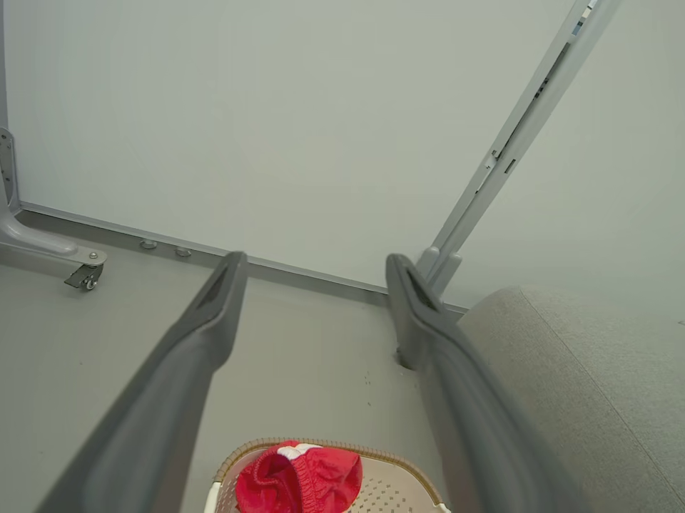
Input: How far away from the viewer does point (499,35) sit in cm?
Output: Roughly 64.8 cm
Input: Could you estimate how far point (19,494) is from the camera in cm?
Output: Roughly 39.0 cm
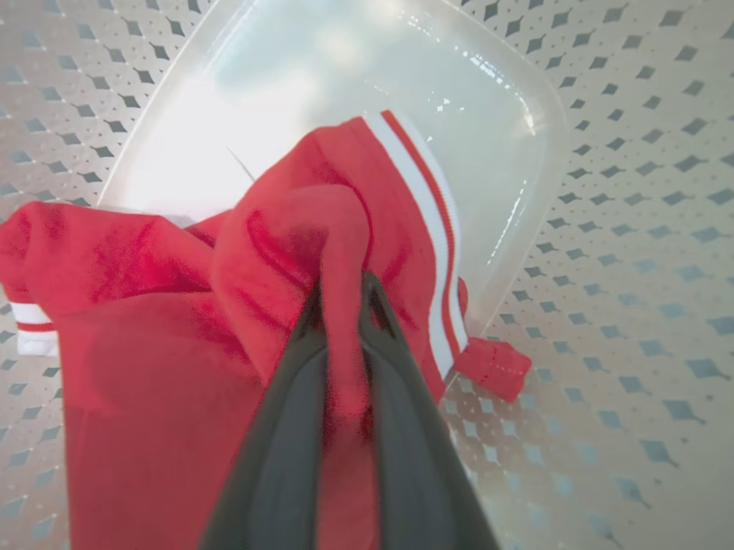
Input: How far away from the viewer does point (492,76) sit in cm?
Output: Roughly 18.7 cm
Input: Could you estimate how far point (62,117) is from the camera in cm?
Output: Roughly 11.4 cm
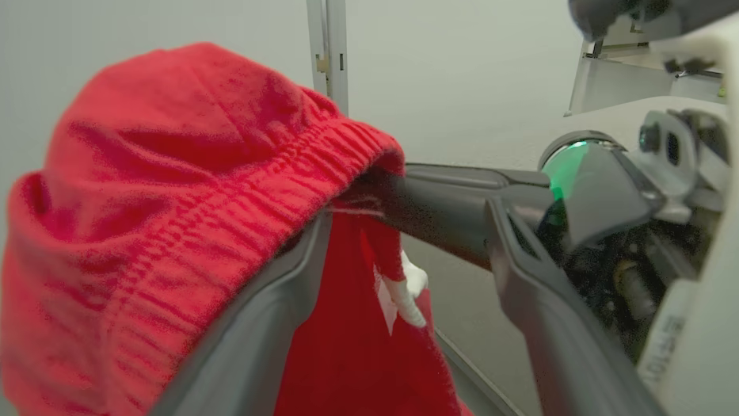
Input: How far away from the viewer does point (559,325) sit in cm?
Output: Roughly 6.9 cm
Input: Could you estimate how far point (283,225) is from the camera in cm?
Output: Roughly 8.5 cm
